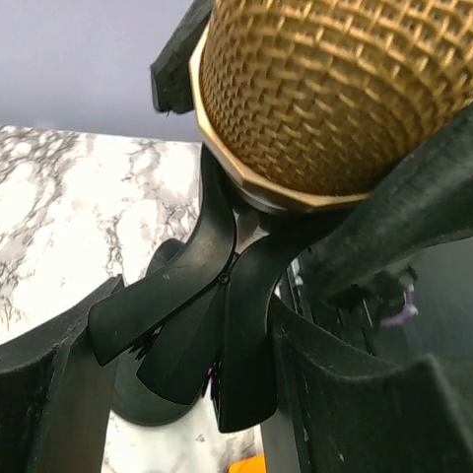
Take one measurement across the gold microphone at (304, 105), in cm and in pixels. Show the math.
Real size ~ 4.5 cm
Opposite edges: (194, 105), (466, 105)
Size in pixels = 466 - 194 = 272 px
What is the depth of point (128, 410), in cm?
36.2
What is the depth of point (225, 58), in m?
0.065
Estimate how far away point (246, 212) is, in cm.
11.3
